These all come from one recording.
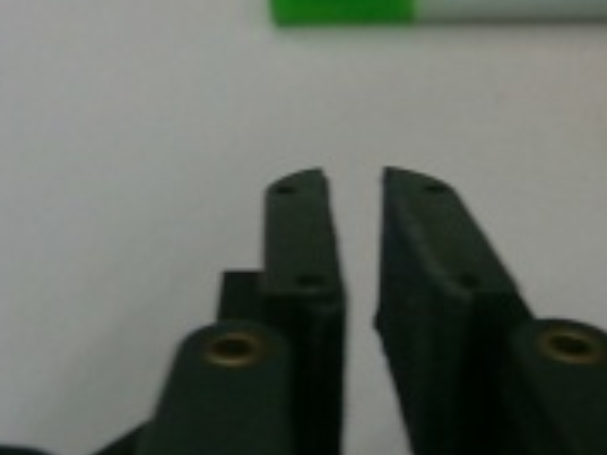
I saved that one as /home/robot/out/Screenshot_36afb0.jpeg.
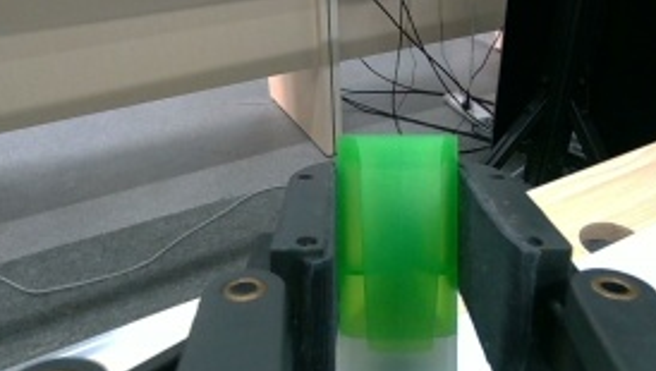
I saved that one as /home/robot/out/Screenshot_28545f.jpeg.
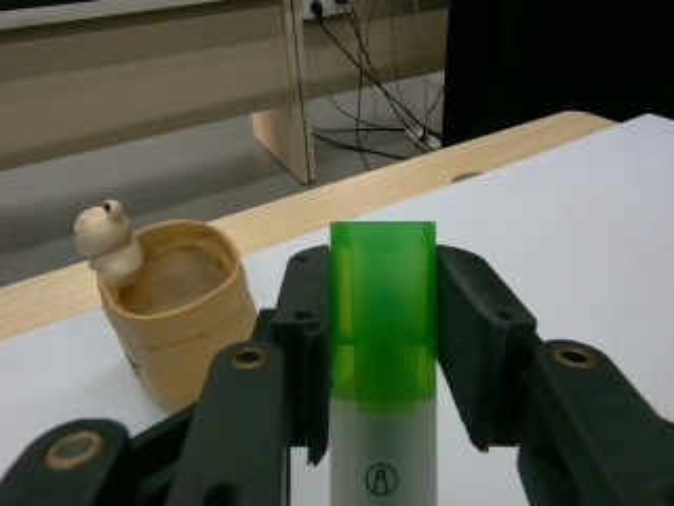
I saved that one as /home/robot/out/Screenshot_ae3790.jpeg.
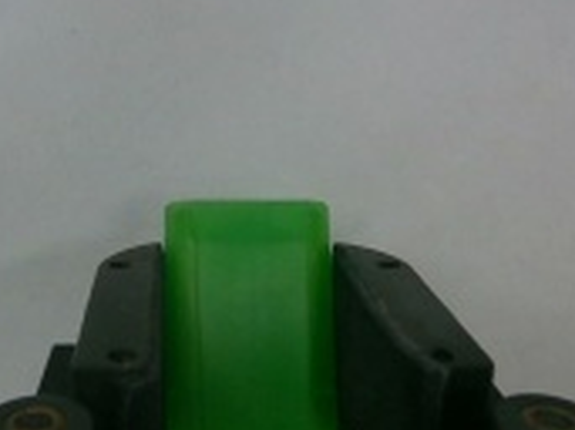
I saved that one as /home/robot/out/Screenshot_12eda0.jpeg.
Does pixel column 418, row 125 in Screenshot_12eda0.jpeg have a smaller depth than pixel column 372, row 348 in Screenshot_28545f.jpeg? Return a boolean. False
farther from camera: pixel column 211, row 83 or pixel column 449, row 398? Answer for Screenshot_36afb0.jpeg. Pixel column 211, row 83
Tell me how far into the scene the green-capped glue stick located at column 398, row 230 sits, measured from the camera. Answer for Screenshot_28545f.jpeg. Approximately 9.3 cm
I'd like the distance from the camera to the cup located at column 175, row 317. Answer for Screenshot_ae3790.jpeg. Approximately 19.7 cm
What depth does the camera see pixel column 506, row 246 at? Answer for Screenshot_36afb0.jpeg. Approximately 16.8 cm
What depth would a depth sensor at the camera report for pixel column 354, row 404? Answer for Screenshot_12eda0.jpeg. Approximately 8.7 cm
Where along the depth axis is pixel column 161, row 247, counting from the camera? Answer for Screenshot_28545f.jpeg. Approximately 145.5 cm
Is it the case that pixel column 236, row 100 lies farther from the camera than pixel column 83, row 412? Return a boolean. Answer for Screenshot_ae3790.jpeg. True
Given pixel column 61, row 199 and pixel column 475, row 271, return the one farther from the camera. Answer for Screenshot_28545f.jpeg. Pixel column 61, row 199
